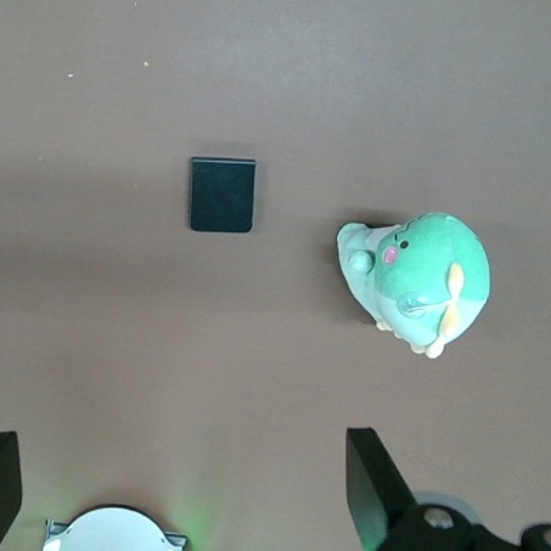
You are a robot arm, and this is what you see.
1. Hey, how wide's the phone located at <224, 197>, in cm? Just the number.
7
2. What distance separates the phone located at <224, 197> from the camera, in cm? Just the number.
63
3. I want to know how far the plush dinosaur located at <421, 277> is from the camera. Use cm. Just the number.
49
